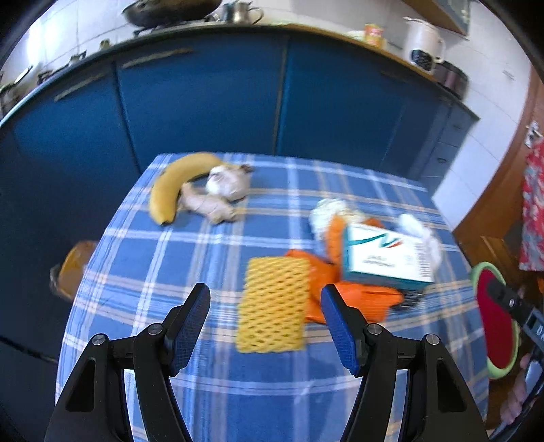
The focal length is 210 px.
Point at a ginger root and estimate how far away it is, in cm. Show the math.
Position in the image: (214, 207)
Endpoints: (201, 214), (213, 195)
Apparent size = sqrt((213 - 201)**2 + (214 - 195)**2) = 22 px
Real size ~ 2.7 cm
Distance from the camera = focal length * real size / apparent size = 210 * 2.7 / 22 = 25.8 cm
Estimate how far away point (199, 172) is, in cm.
28.5
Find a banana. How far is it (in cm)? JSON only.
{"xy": [197, 165], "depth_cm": 28.0}
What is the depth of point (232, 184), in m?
0.251
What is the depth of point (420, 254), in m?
0.160
